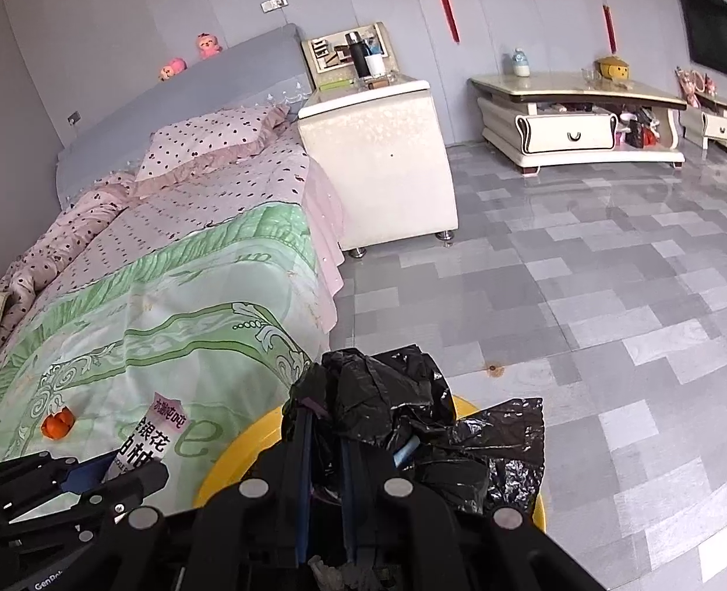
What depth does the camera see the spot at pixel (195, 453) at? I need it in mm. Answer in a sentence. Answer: It's 323 mm away.
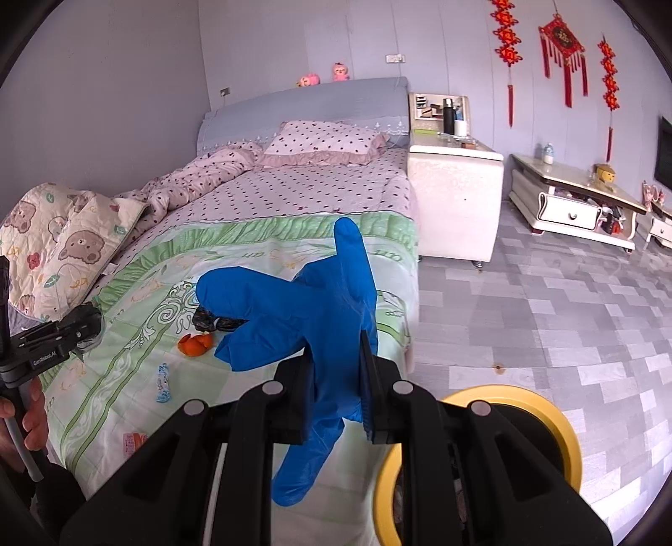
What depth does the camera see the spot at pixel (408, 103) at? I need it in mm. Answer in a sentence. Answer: It's 1569 mm away.
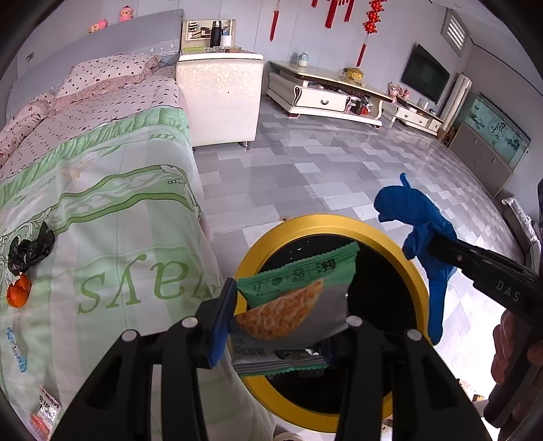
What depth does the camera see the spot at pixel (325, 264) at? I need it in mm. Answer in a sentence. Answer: It's 95 mm away.
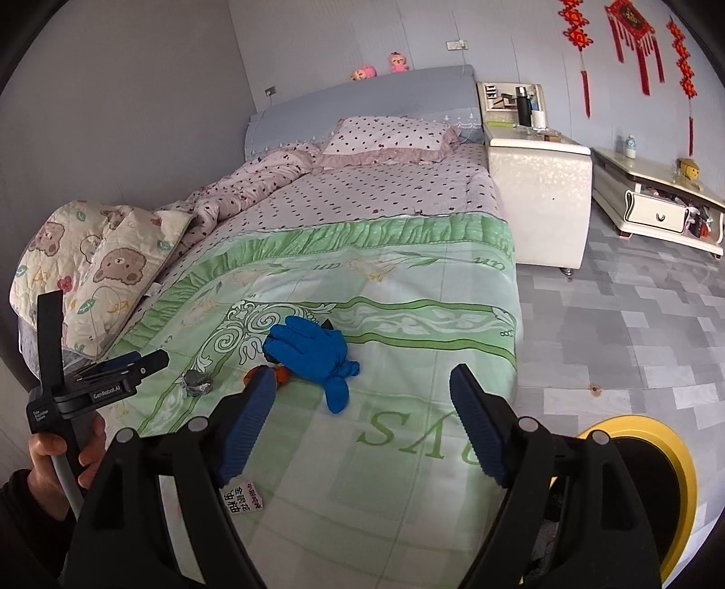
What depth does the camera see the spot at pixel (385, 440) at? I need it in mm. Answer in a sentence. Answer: It's 286 mm away.
